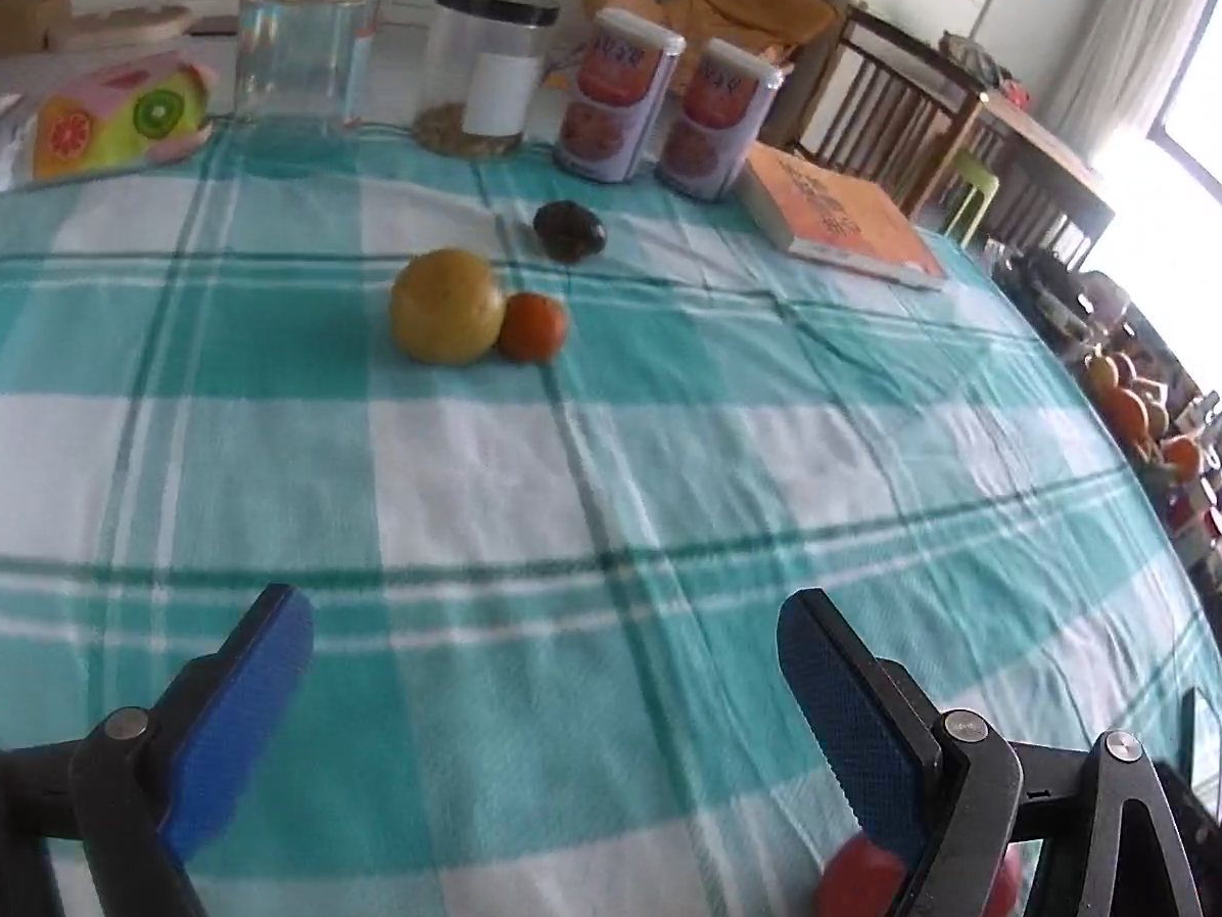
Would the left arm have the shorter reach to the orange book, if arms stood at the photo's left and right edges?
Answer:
no
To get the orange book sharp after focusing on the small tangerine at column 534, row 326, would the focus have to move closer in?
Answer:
no
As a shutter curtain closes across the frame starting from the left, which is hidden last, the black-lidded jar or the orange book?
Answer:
the orange book
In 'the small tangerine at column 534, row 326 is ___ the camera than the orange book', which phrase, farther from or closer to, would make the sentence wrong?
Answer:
farther from
